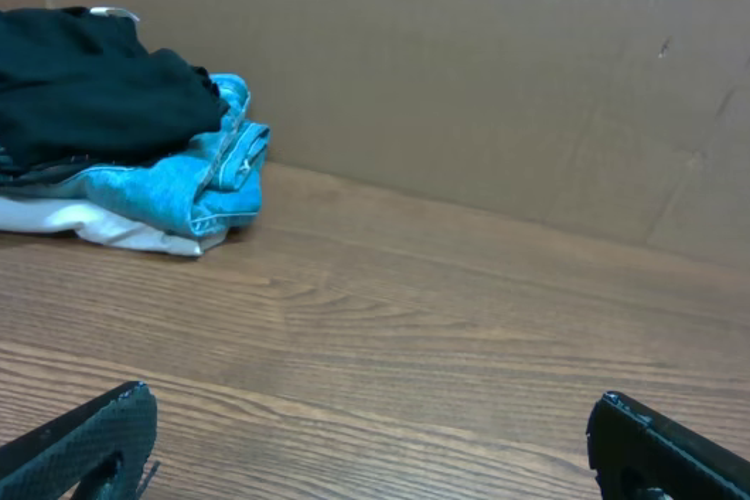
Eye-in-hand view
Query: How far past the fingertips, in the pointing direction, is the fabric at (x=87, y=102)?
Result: Along the gripper's pointing direction, the fabric at (x=87, y=102) lies ahead of the fingertips by 29.0 cm.
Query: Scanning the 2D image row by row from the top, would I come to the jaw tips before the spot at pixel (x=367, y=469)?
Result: Yes.
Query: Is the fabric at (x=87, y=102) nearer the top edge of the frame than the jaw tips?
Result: Yes.
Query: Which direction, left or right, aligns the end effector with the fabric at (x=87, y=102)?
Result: With the gripper as reference, the fabric at (x=87, y=102) sits to the left.
